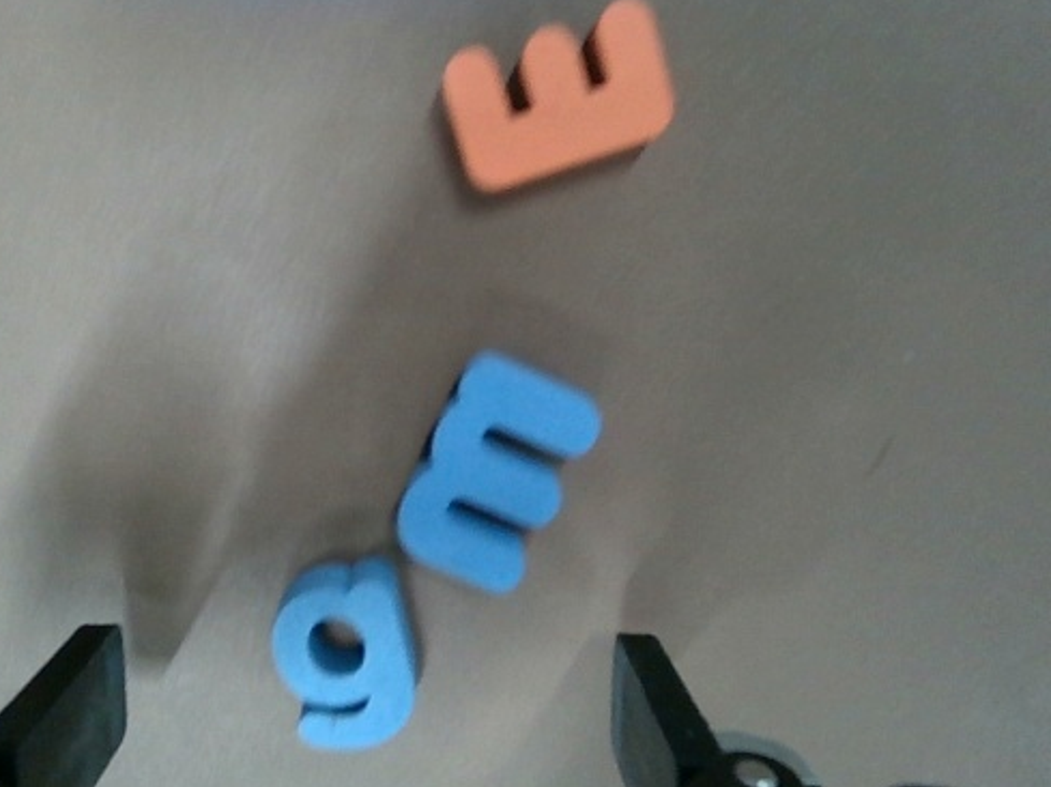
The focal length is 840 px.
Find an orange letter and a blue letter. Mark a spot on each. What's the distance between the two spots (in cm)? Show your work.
Orange letter: at (594, 102), depth: about 12.3 cm
Blue letter: at (355, 691), depth: about 14.8 cm
Offset across the image: about 10.4 cm
Depth offset = 14.8 - 12.3 = 2.5 cm
Total distance = sqrt(offset across the image^2 + depth offset^2) = sqrt(10.4^2 + 2.5^2) = 10.7 cm
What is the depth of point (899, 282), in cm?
13.4
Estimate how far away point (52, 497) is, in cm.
14.9
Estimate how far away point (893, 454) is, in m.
0.141
